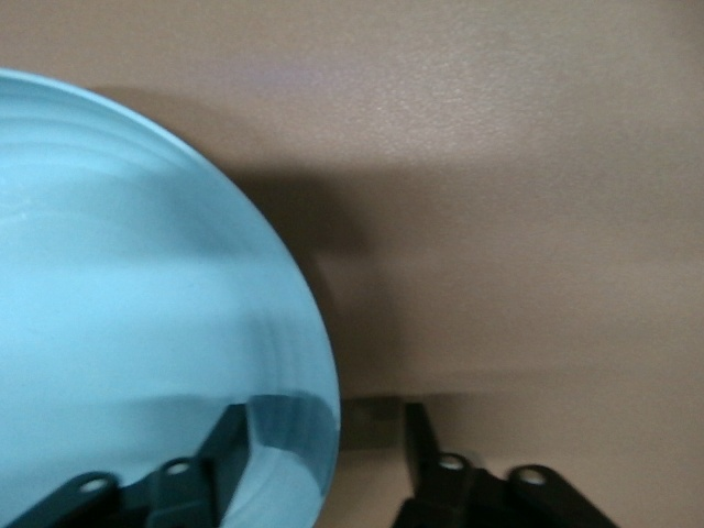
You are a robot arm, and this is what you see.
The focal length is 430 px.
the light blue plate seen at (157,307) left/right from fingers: 2.4 in left
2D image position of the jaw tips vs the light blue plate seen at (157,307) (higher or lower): lower
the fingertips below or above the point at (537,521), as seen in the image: above
